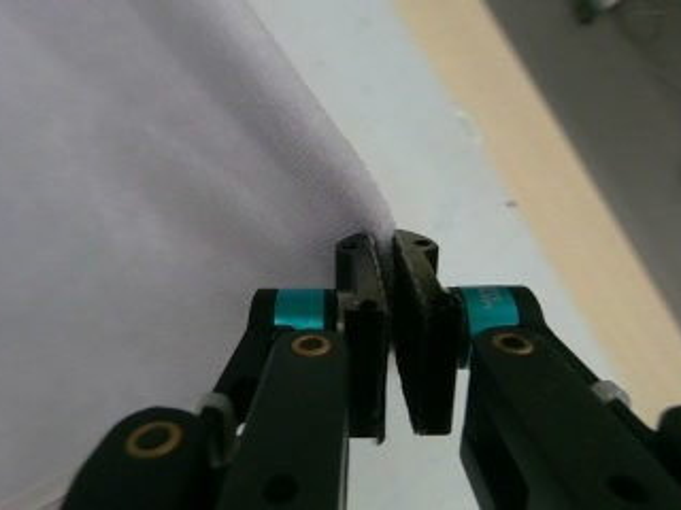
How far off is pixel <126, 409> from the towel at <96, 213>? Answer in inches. 2.8
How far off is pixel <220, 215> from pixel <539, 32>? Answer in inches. 49.7
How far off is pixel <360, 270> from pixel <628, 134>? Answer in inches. 53.9
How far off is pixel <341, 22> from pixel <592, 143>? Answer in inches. 45.0
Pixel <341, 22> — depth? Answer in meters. 0.220
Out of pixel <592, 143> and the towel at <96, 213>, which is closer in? towel at <96, 213>
